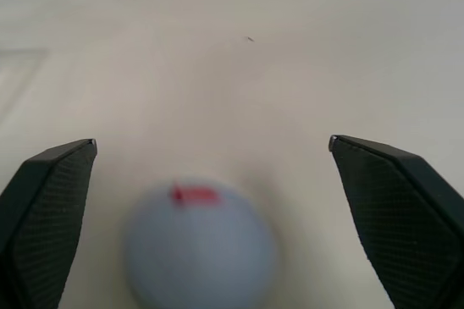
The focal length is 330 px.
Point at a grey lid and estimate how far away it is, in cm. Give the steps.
Position in the image: (201, 255)
Edges: (123, 253), (277, 253)
Span in the image = 277 - 123 = 154 px
True span ≈ 5.7 cm
Distance from the camera = focal length × true span / span in the image = 330 × 5.7 / 154 = 12.2 cm
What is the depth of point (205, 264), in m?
0.112
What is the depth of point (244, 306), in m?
0.108
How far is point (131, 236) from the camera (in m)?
0.126
